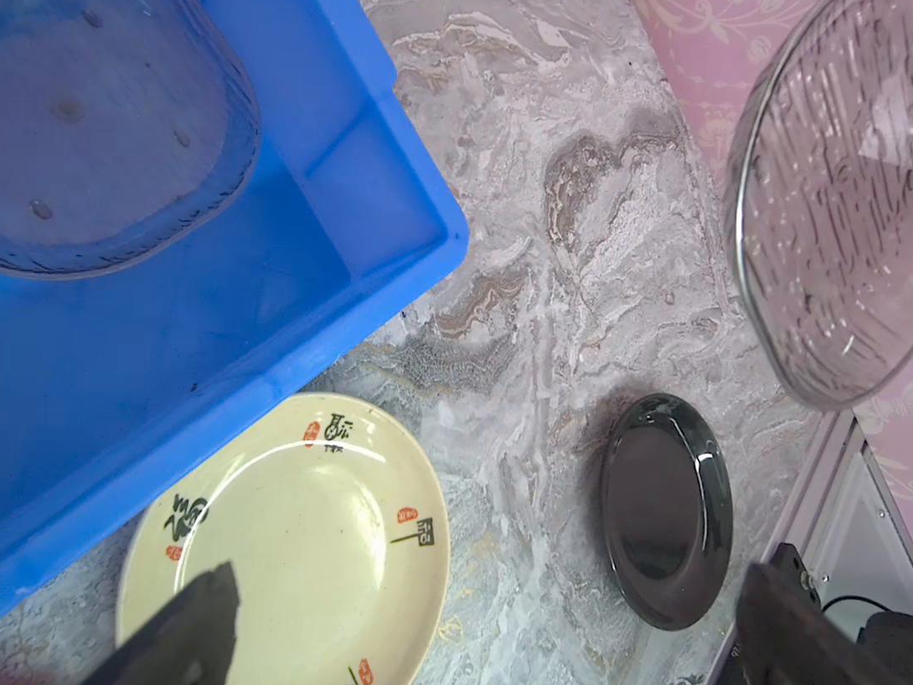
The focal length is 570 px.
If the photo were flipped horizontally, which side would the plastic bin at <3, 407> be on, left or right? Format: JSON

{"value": "right"}

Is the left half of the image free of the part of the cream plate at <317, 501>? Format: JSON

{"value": "no"}

